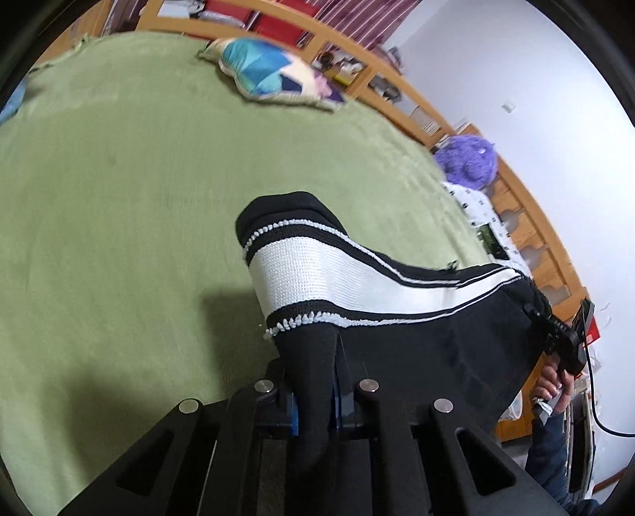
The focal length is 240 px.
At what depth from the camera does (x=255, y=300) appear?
18.7 cm

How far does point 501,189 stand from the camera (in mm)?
1067

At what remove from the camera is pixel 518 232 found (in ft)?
3.31

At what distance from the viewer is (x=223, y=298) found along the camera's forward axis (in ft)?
0.57

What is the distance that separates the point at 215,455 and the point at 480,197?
1461 millimetres

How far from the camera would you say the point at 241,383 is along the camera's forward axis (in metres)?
0.15

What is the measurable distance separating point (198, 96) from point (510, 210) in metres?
1.52

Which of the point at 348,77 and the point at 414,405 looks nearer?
the point at 414,405

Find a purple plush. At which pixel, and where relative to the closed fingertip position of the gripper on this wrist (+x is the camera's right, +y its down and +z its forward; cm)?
[468, 158], offset (86.7, -69.5, 92.1)

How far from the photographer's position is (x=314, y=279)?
0.341 ft

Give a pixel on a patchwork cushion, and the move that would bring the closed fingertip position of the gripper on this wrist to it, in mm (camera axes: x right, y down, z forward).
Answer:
[270, 71], offset (-88, -450, 232)

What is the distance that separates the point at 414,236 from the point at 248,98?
16.91 inches

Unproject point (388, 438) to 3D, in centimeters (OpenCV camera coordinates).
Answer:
(2.0, 4.3, 5.3)

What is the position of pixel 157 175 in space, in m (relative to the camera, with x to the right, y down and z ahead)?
(-0.153, -0.099, 0.191)

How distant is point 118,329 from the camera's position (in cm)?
11.7

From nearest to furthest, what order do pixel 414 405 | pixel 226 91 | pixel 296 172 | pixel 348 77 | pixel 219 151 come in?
1. pixel 414 405
2. pixel 219 151
3. pixel 296 172
4. pixel 226 91
5. pixel 348 77

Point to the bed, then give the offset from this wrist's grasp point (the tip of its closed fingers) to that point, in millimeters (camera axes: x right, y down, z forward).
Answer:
(118, 198), offset (-170, -103, 26)

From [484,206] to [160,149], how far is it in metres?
1.37

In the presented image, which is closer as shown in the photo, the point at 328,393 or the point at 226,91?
the point at 328,393

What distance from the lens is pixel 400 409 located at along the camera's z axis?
65 millimetres
